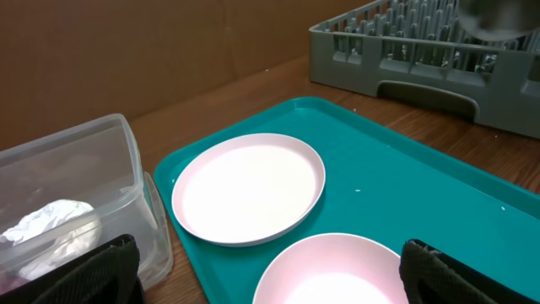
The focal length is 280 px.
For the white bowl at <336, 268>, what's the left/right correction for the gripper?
0.055 meters to the right to line up with the white bowl at <336, 268>.
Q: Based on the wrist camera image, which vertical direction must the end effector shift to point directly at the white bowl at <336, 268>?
Down.
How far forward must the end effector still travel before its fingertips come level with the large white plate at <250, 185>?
0.224 meters in the pointing direction.
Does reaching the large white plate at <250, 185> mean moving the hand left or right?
It's left for the large white plate at <250, 185>.
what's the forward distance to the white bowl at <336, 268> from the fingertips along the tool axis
Something like 0.091 meters.
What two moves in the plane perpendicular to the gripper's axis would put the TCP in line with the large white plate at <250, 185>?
Aligning the claw with the large white plate at <250, 185> in the end effector's frame takes 0.026 meters to the left and 0.118 meters down.
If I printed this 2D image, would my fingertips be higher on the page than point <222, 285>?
Yes.
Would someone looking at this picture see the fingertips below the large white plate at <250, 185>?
Yes.
